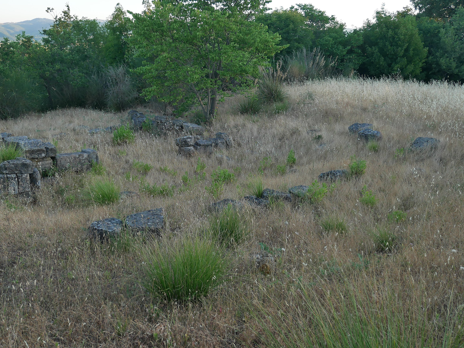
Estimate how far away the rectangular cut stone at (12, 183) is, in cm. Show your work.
Opposite edges: (11, 173), (13, 194)
True size ≈ 34.4 cm
Size in pixels = √((13 − 11)² + (194 − 173)²) = 21 px
Focal length ≈ 320 px
Depth = focal length × true size ÷ size in pixels = 320 × 34.4 ÷ 21 = 524.2 cm
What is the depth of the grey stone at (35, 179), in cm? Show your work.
Opposite edges: (34, 167), (36, 188)
True size ≈ 38.3 cm
Size in pixels = √((36 − 34)² + (188 − 167)²) = 21 px
Depth = focal length × true size ÷ size in pixels = 320 × 38.3 ÷ 21 = 583.6 cm
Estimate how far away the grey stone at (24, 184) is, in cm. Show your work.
Opposite edges: (22, 173), (24, 192)
True size ≈ 32.8 cm
Size in pixels = √((24 − 22)² + (192 − 173)²) = 19 px
Depth = focal length × true size ÷ size in pixels = 320 × 32.8 ÷ 19 = 552.4 cm
